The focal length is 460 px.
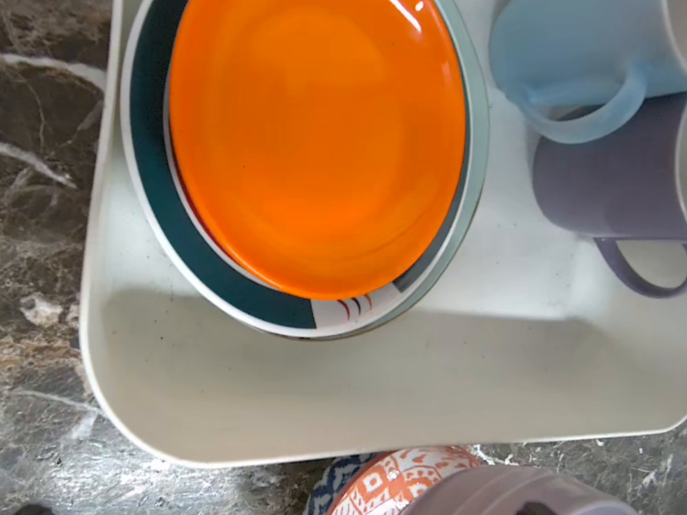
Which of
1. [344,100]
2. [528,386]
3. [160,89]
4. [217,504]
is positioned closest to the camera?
[160,89]

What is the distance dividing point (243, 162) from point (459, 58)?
0.13m

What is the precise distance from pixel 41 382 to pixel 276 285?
118mm

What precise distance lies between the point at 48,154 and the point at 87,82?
0.116ft

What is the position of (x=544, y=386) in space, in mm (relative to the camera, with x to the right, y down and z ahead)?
(145, 90, 361)

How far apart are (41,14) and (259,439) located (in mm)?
193

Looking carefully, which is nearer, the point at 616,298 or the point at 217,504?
the point at 217,504

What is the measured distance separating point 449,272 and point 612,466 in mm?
240

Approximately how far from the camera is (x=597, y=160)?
0.29 meters

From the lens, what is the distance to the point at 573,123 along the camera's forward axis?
238mm

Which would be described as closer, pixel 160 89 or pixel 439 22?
pixel 160 89

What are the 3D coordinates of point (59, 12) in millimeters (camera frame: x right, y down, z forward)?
(-125, -100, 189)

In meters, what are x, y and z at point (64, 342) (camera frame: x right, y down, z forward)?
(-0.130, 0.037, 0.197)

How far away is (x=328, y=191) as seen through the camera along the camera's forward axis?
0.22 metres

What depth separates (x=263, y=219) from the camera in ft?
0.64

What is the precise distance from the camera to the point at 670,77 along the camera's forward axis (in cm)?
23.2

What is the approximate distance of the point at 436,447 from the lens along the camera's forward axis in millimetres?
209

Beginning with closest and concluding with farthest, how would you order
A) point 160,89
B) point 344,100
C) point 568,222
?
point 160,89 → point 344,100 → point 568,222

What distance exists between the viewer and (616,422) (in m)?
0.29

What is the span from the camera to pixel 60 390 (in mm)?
198

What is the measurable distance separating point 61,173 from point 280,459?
150 mm

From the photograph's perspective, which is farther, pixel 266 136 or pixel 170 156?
pixel 266 136

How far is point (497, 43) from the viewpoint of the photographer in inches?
11.75
